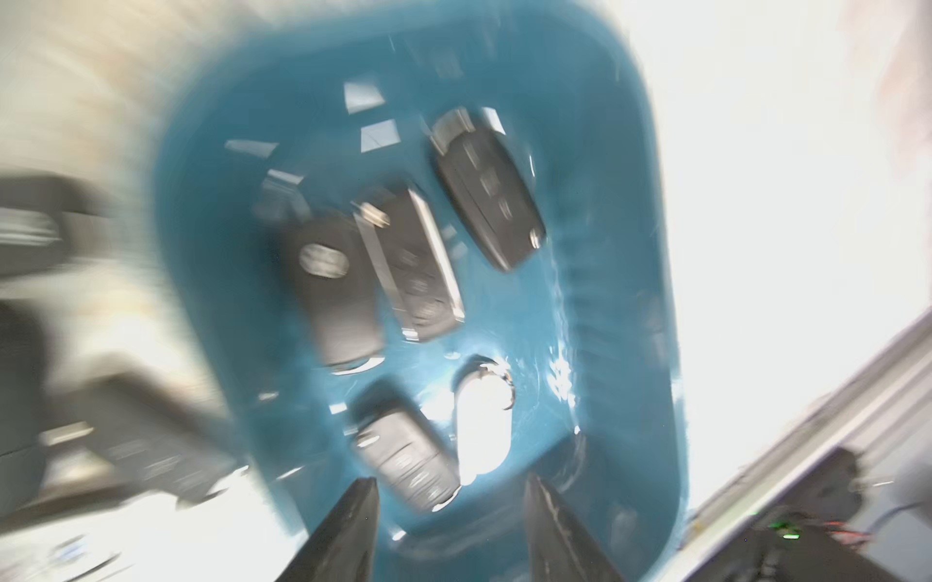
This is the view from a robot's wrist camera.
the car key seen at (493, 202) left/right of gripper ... Right
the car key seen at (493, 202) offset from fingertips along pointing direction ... 0.09 meters
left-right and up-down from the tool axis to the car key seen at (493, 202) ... 0.02 meters to the right, then 0.06 meters up
